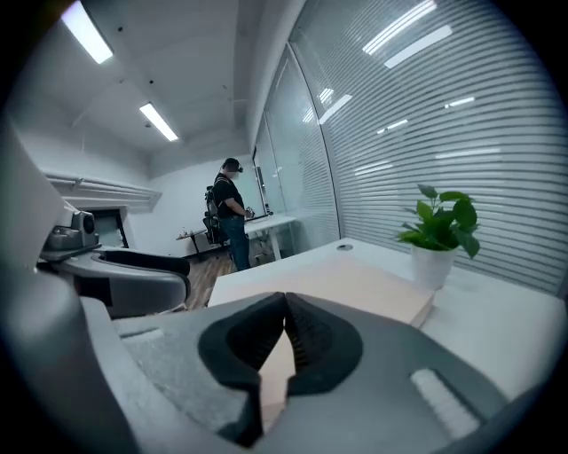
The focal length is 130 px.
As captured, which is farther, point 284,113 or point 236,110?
point 236,110

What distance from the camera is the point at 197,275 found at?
7.411 feet

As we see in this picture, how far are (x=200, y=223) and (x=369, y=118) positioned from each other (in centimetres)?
388.8

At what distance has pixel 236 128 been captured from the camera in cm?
328.9

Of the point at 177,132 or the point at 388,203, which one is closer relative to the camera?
the point at 388,203

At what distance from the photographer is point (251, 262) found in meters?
2.41

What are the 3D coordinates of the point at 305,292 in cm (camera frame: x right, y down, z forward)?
(5.4, 16.7, 31.8)

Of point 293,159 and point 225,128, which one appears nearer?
point 293,159

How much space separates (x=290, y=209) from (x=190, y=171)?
3247 millimetres

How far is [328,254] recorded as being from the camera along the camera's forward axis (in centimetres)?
50.1

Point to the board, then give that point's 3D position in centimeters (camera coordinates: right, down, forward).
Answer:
(354,288), at (16.8, 15.0, 28.3)

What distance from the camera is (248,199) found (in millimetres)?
3602

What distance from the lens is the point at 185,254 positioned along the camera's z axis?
3175 millimetres

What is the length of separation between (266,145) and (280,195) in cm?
88.1

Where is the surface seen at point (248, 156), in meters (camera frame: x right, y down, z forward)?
(-1.019, -2.007, 3.522)

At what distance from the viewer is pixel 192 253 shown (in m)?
3.25

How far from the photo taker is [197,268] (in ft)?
8.47

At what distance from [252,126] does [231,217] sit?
2.18 m
